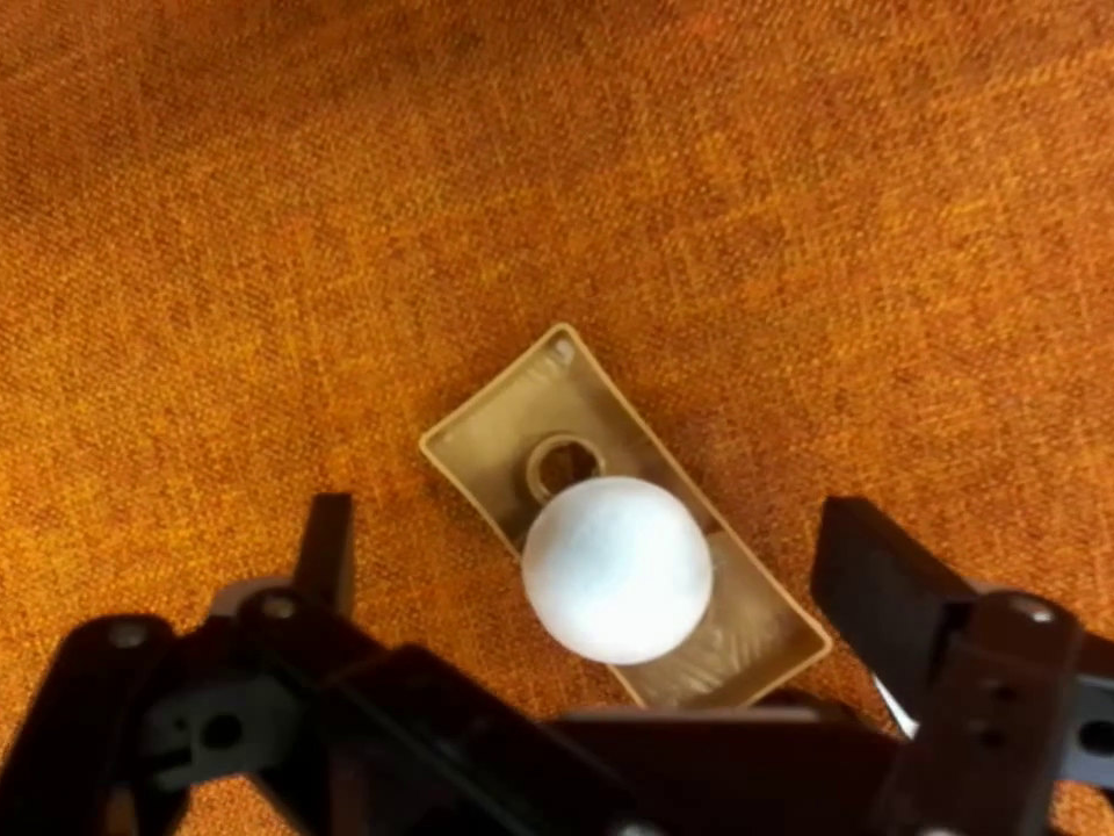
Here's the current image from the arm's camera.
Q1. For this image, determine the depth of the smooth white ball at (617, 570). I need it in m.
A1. 0.159 metres

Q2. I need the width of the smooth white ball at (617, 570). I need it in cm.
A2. 3.6 centimetres

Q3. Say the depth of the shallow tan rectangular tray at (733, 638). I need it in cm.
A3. 18.7 centimetres

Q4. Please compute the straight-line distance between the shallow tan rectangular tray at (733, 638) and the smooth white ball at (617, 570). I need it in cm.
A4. 4.6 centimetres

